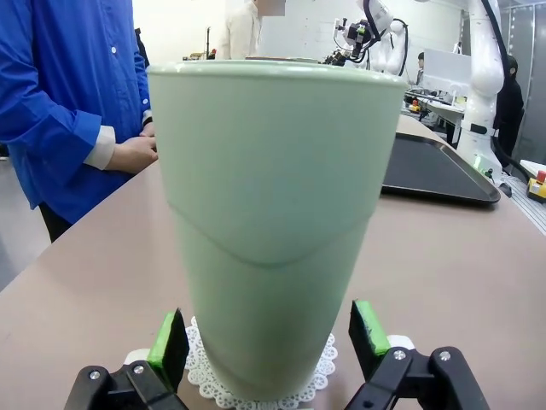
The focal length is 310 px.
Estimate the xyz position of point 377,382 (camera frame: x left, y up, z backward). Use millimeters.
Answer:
(-32, -53, -80)

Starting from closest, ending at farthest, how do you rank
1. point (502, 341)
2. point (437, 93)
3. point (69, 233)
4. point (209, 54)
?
point (502, 341)
point (69, 233)
point (437, 93)
point (209, 54)

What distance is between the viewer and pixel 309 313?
0.349ft

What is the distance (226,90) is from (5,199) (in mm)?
3154

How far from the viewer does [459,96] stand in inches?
81.59

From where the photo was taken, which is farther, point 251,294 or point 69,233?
point 69,233

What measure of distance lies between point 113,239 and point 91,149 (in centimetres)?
25.0

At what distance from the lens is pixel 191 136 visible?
7.2cm

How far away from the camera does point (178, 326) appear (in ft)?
0.419

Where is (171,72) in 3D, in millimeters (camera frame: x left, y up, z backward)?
(24, 32, -67)

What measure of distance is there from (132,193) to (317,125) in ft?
1.146

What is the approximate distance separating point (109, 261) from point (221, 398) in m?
0.163

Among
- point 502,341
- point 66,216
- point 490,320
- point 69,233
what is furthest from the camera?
point 66,216

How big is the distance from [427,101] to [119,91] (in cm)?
247.0

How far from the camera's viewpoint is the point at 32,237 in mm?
1650

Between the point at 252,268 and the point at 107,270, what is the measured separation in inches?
7.91

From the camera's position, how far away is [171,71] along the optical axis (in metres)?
0.067

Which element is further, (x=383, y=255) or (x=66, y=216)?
(x=66, y=216)

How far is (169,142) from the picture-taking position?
0.260 feet

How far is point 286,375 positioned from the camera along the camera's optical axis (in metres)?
0.129

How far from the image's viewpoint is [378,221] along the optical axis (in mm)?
331

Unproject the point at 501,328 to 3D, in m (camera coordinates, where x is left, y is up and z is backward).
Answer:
(-0.187, -0.098, -0.188)

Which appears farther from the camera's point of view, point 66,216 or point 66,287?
point 66,216
